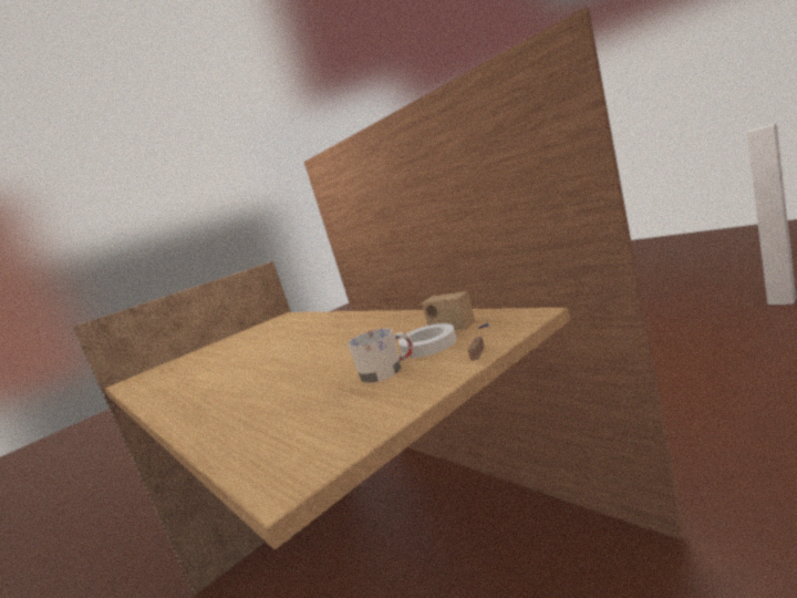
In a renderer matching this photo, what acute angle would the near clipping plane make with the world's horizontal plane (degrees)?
79 deg
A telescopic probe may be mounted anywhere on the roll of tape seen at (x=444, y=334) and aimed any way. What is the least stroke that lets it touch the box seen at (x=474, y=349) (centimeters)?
6.5 cm
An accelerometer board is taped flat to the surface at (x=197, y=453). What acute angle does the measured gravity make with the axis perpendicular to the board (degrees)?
0 deg
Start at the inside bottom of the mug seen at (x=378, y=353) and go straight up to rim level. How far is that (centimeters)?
6.5 cm
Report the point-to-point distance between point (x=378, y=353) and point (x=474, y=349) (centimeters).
16.6 cm
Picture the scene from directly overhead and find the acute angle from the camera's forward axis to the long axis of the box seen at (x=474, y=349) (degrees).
26 deg
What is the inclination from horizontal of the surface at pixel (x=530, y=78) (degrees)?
90 deg
